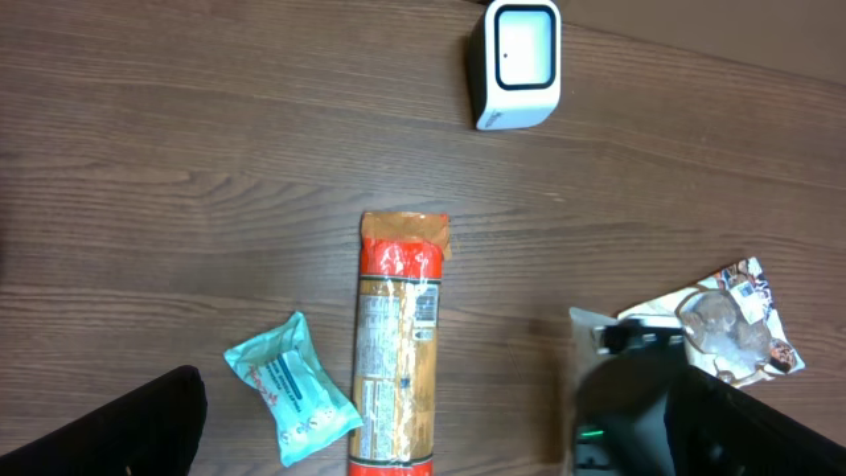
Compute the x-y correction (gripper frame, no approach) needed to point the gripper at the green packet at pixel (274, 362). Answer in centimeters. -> 14.3 cm to the left; 21.1 cm down
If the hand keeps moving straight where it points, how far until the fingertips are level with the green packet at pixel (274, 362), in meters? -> 0.241 m
